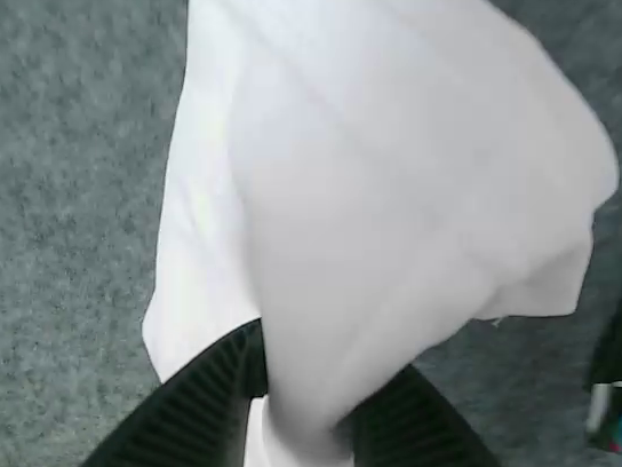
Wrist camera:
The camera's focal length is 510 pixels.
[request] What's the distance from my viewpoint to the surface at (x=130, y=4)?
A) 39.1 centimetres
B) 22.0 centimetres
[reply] B
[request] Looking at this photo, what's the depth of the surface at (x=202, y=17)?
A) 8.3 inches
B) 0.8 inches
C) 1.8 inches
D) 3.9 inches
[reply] A
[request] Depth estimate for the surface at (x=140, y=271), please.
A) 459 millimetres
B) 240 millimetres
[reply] B
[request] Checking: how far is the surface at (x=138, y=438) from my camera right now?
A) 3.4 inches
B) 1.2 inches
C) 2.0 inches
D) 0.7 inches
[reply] A
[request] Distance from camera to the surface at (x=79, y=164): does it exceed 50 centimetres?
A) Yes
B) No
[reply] B
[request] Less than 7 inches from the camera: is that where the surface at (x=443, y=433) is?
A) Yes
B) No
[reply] A
